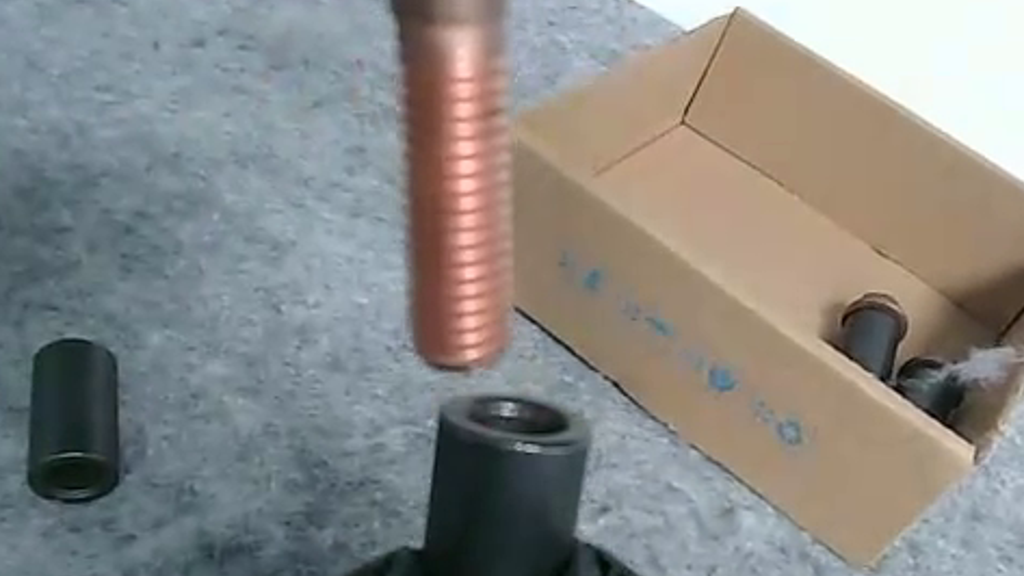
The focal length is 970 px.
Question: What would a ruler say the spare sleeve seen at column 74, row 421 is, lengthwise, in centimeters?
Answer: 3.9 cm.

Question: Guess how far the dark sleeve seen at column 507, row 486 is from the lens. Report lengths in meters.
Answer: 0.105 m.

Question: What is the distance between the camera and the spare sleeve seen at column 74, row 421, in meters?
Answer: 0.209 m.

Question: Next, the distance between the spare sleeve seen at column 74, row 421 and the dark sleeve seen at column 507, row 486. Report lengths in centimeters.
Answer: 14.2 cm.

